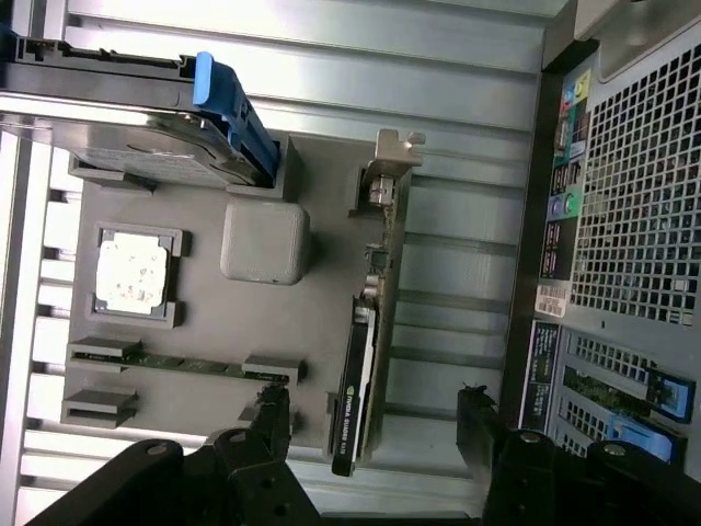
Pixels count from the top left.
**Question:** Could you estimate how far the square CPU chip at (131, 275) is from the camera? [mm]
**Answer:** 271 mm

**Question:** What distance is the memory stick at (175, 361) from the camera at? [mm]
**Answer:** 276 mm

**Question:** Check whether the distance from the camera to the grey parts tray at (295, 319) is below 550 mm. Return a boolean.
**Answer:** true

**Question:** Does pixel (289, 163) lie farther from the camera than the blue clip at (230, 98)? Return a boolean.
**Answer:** true

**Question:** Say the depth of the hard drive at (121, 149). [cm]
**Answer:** 18 cm

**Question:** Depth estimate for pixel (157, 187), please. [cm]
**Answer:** 28 cm

